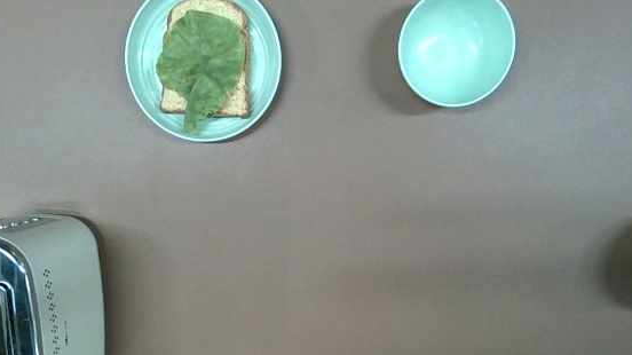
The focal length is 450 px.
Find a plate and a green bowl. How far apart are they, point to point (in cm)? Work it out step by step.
Plate: at (148, 29), depth ≈ 55.8 cm
Green bowl: at (458, 34), depth ≈ 54.9 cm
Offset in the image plane ≈ 39.0 cm
Depth offset = 55.8 - 54.9 = 0.9 cm
Total distance = √(offset in the image plane² + depth offset²) = √(39.0² + 0.9²) = 39.0 cm
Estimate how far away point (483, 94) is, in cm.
52.4
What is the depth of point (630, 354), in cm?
63.3
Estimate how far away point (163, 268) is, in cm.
63.5
